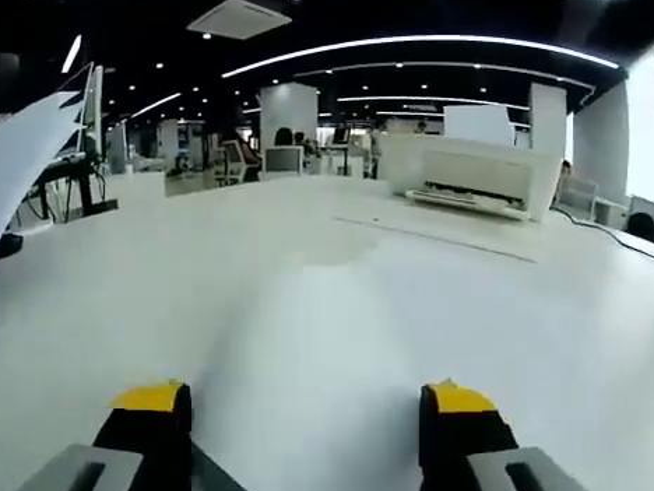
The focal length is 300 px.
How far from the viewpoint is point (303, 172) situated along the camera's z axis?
3.145m

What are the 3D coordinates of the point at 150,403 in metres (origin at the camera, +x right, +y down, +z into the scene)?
(-0.060, 0.054, 0.077)

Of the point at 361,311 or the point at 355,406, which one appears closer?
the point at 355,406

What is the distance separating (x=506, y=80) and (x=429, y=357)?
6295 millimetres

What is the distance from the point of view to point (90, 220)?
0.443 metres

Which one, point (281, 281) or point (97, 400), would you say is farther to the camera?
point (281, 281)

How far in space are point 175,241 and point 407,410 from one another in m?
0.315

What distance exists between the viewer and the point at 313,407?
0.370 feet

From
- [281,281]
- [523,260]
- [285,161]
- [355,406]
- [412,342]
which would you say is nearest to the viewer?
[355,406]

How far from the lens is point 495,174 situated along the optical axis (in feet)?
1.804

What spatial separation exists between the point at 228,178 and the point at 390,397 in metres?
4.015

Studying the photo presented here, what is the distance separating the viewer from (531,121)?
13.419 feet

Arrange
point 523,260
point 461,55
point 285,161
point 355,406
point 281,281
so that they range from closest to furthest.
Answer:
point 355,406
point 281,281
point 523,260
point 285,161
point 461,55

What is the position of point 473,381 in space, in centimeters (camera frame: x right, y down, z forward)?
(7.6, 6.8, 12.5)

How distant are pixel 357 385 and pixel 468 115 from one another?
2.970 ft

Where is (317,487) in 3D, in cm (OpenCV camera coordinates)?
(-0.1, 8.2, 7.5)

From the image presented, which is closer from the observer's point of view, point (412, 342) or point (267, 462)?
point (267, 462)

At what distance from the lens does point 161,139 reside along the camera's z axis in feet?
15.505

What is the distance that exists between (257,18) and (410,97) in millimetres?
3959

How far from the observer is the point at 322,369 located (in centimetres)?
13.7

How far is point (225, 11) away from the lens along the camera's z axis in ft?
7.451

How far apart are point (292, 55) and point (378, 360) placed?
5.093 meters

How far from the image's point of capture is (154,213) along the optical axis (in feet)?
1.564
